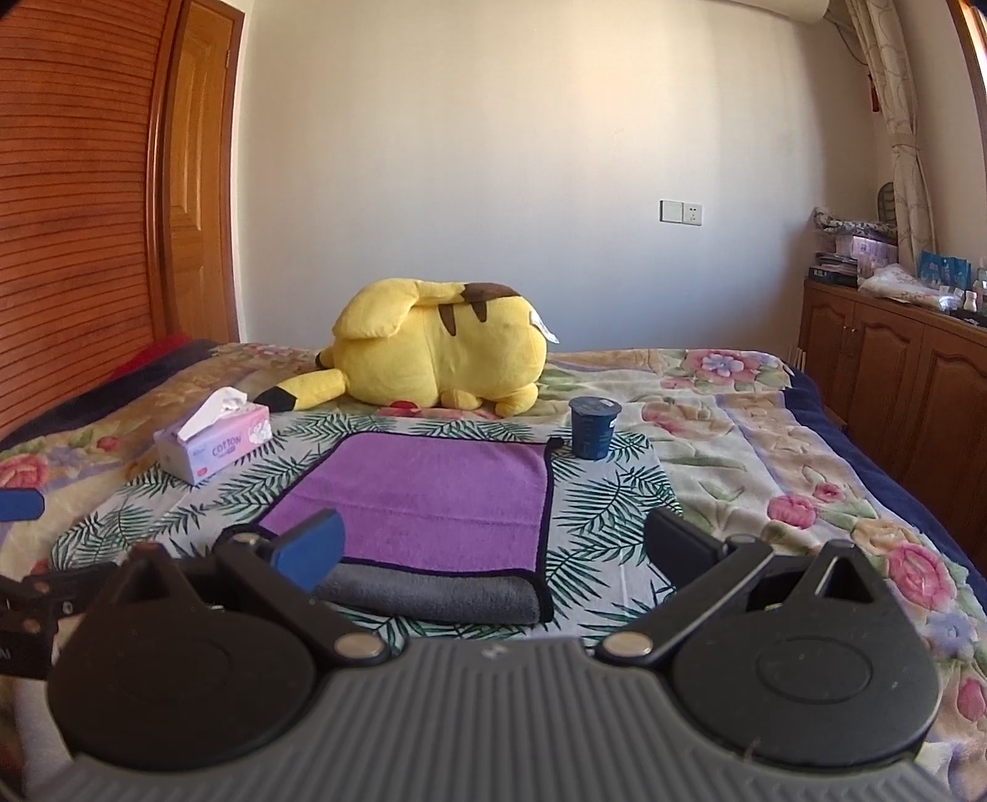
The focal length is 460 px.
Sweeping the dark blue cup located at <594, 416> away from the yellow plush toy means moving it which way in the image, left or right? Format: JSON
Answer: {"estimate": "right"}
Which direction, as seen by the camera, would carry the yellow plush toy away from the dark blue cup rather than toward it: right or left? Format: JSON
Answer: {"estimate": "left"}
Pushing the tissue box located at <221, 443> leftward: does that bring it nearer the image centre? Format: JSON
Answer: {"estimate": "no"}
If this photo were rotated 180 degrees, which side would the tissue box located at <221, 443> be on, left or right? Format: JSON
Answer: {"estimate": "right"}
